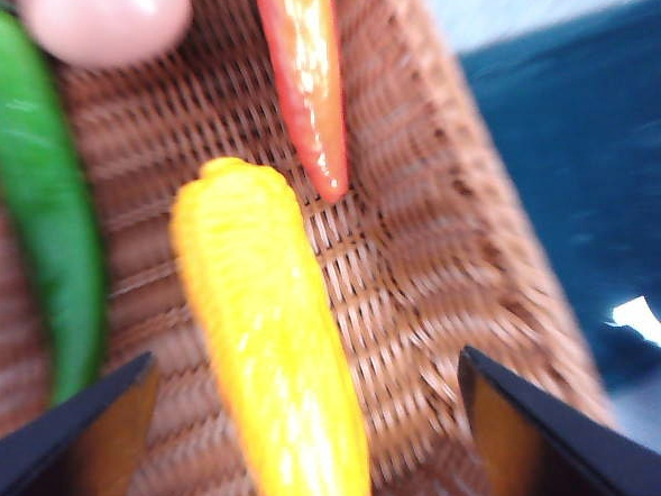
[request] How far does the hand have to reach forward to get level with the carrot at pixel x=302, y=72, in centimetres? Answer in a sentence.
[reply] Only counting the approach direction, the carrot at pixel x=302, y=72 is forward of the fingertip plane by 9.7 centimetres.
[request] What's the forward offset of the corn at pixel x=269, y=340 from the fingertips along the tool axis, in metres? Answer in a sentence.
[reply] To be level with the corn at pixel x=269, y=340, the gripper must still advance 0.037 metres.
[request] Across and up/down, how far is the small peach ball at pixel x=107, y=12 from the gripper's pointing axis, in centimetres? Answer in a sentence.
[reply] The in-plane displacement from the gripper axis to the small peach ball at pixel x=107, y=12 amounts to 7.6 centimetres left and 8.4 centimetres up.
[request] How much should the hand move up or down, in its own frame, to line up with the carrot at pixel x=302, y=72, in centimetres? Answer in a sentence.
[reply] The gripper's vertical error to the carrot at pixel x=302, y=72, expressed in its own frame, is 6.3 centimetres up.
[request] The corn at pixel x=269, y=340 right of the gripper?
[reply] no
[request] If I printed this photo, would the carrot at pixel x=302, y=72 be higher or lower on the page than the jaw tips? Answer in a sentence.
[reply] In the photo, the carrot at pixel x=302, y=72 appears higher than the jaw tips.
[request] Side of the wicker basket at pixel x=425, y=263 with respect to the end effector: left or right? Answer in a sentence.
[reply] To center on the wicker basket at pixel x=425, y=263, the arm must translate right.
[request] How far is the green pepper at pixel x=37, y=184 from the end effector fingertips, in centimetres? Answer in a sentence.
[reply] The distance from the fingertips to the green pepper at pixel x=37, y=184 is 12.7 centimetres.
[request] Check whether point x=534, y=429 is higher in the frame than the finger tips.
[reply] No.
